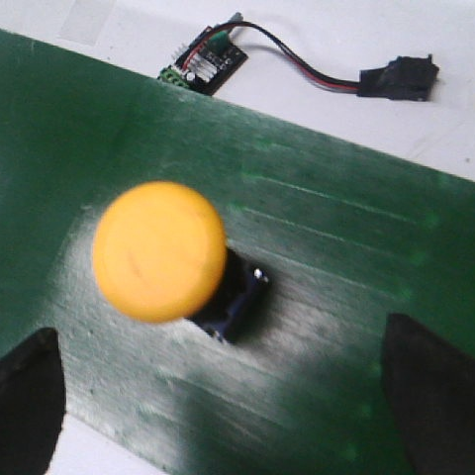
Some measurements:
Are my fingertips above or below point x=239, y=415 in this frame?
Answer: above
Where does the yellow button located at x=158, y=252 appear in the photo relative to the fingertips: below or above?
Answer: above
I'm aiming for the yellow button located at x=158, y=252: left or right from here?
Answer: left
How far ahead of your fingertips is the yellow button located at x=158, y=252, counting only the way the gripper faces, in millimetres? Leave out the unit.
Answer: 23
